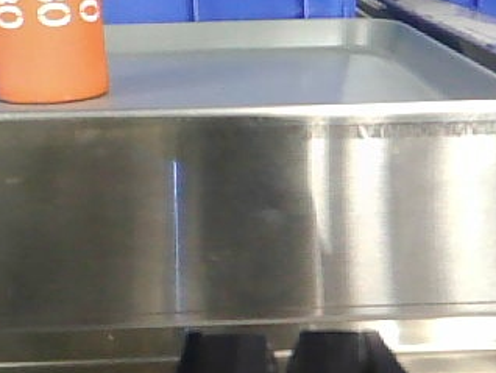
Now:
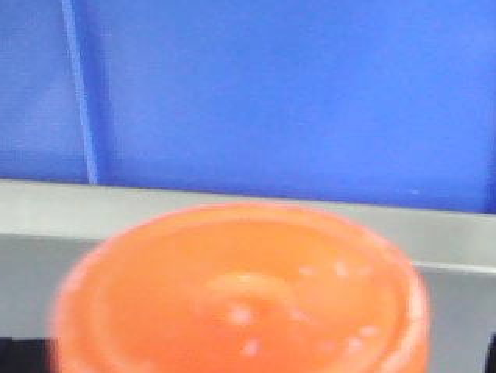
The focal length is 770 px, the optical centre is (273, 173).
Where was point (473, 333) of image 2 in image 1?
[170, 57]
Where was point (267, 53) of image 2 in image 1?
out of view
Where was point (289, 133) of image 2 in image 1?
out of view
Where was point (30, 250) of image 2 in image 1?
out of view
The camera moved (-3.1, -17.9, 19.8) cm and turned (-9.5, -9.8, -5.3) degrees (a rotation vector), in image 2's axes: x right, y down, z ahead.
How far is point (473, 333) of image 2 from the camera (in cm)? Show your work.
Match in image 1: (170, 57)
Lens distortion: small
Without the rotation = (170, 57) rotated by (9.5, 9.8, 5.3) degrees = (319, -80)
Shift in y = -80 - 333 = -413 px
Pixels from centre = -80 - 173 = -253 px
Depth = (focal length · move down - pixels from centre · move ahead) / shift = (770 · (-17.9) - (-253) · 19.8) / (-413) = (-13783 - (-5009.4)) / (-413) = -8773.6 / (-413) = 21.2 cm
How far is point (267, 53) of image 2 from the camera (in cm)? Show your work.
Match in image 1: out of view, so can't triangulate
Estimated depth ≈ 24.2 cm
